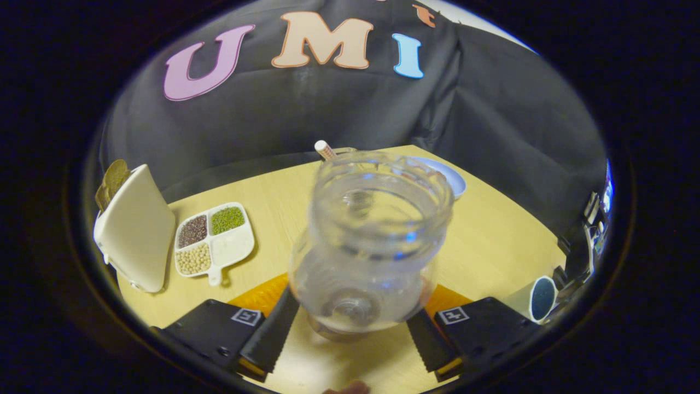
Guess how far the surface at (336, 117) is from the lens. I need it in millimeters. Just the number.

541

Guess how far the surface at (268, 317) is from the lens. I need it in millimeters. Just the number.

69

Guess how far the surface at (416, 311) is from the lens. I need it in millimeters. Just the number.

85

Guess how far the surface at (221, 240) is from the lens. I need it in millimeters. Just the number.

210

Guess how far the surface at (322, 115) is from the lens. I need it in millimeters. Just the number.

512

